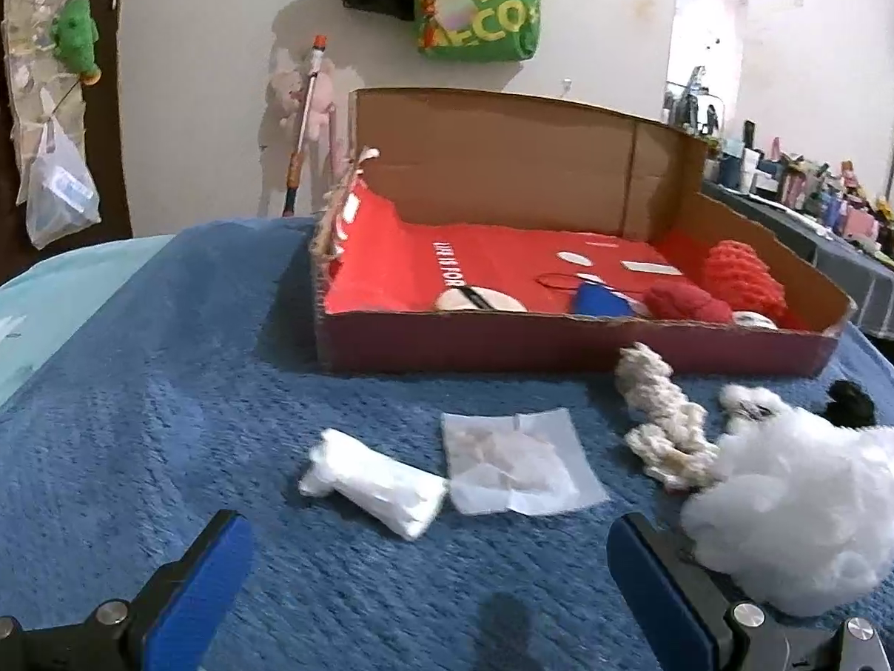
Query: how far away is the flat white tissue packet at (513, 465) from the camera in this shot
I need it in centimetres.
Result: ~16.9 centimetres.
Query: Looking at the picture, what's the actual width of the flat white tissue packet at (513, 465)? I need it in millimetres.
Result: ~56 millimetres.
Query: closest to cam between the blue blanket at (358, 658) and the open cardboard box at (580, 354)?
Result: The blue blanket.
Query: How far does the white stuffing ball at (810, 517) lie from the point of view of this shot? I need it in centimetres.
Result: ~9.7 centimetres.
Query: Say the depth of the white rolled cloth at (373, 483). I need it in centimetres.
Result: ~15.0 centimetres.
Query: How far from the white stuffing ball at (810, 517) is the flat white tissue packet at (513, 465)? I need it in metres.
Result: ~0.109 metres.
